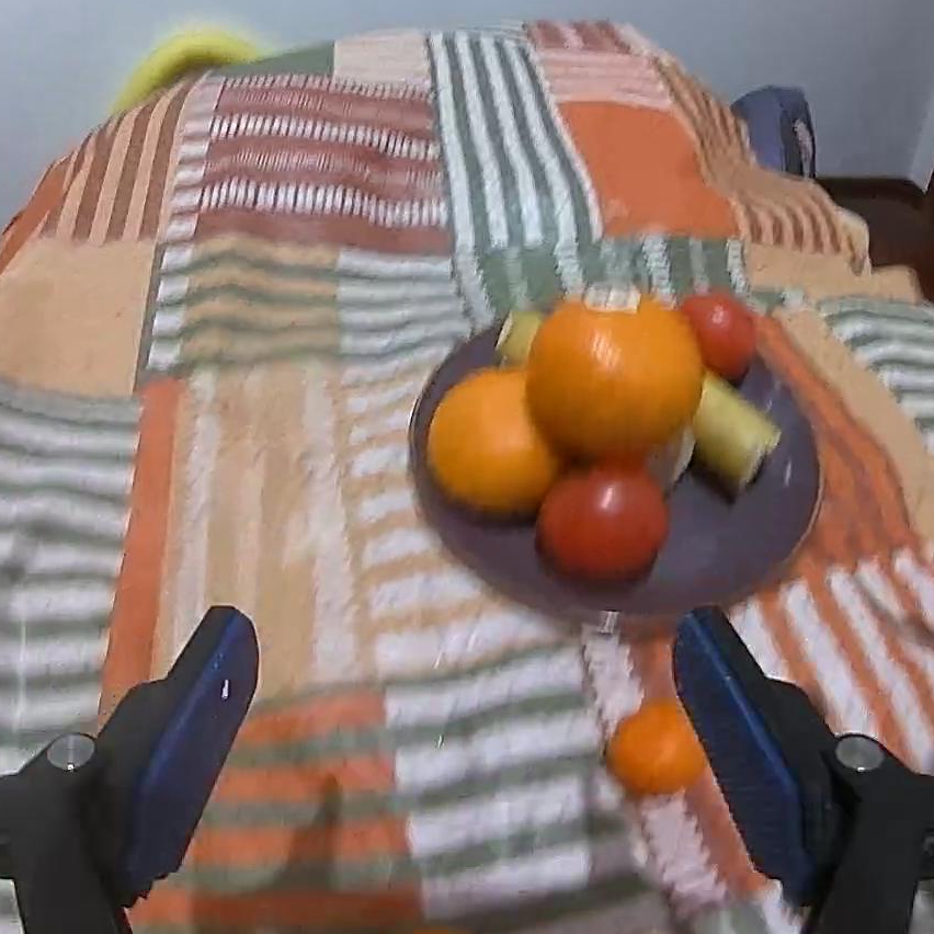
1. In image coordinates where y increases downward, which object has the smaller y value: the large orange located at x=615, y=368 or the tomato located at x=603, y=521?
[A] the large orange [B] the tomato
[A] the large orange
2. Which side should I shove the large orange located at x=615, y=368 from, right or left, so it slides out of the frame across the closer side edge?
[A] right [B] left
[B] left
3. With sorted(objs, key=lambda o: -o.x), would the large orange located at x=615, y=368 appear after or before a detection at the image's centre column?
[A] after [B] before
[B] before
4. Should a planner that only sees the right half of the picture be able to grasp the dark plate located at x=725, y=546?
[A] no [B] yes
[B] yes
